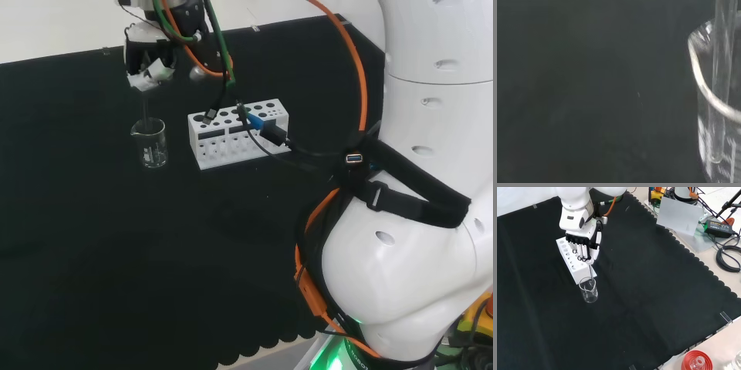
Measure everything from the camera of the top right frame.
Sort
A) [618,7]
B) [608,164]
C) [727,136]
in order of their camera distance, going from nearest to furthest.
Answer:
1. [727,136]
2. [608,164]
3. [618,7]

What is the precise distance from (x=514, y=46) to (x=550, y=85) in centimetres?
5.1

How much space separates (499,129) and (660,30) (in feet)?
0.447

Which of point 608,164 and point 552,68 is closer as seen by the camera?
point 608,164

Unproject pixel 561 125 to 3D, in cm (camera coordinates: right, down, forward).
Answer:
(-3.8, 2.3, 35.2)

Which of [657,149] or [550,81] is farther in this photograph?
[550,81]

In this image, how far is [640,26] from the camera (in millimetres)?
396

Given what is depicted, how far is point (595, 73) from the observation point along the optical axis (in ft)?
1.232

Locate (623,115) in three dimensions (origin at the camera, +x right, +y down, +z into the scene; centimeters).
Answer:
(0.3, 1.6, 35.0)

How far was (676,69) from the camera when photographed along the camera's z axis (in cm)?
36.6

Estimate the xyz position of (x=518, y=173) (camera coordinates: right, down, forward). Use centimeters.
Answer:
(-6.3, 5.1, 33.6)

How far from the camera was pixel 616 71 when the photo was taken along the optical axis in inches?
14.72

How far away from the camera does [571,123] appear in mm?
352

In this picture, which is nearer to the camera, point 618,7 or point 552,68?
point 552,68

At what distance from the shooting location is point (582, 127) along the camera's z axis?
350 millimetres

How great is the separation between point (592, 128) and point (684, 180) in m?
0.073

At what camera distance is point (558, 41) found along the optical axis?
1.309ft

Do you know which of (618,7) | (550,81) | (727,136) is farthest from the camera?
(618,7)

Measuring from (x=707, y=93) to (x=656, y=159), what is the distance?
0.103 metres

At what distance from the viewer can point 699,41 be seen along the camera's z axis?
0.260 metres

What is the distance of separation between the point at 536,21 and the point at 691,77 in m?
0.137

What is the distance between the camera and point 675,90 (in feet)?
1.168

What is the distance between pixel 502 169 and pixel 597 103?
0.074 meters
